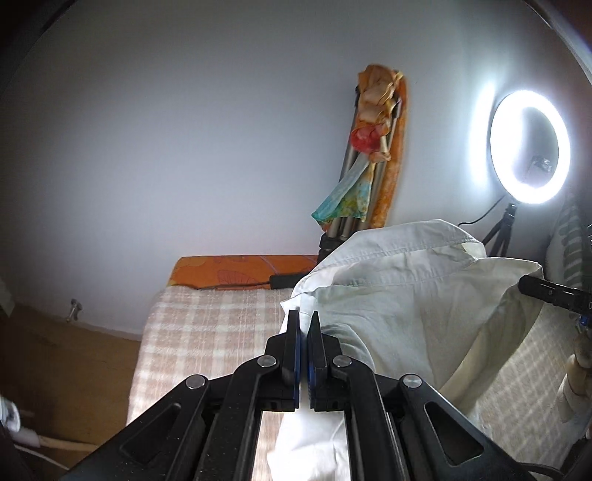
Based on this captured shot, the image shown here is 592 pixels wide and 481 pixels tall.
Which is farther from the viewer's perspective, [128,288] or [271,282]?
[128,288]

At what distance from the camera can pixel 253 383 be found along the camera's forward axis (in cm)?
6.3

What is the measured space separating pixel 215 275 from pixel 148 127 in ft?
0.872

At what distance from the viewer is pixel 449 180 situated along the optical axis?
354 mm

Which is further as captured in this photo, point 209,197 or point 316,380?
point 209,197

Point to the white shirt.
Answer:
(407,296)

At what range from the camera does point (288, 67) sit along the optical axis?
224 millimetres

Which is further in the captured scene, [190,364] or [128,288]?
[128,288]

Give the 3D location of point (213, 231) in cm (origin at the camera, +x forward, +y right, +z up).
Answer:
(37.3, -14.7, 4.2)

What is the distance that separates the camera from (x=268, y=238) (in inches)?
15.62

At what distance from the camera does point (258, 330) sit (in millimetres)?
291

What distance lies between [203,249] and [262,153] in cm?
20.5

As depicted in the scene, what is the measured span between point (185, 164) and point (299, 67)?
21.4cm

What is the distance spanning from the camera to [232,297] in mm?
329

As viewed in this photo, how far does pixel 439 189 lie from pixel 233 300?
41.9cm

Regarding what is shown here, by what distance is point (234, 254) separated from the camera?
0.409 meters

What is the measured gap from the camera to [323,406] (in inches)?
2.55

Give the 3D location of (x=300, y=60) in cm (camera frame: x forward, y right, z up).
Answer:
(21.8, 0.3, 26.0)
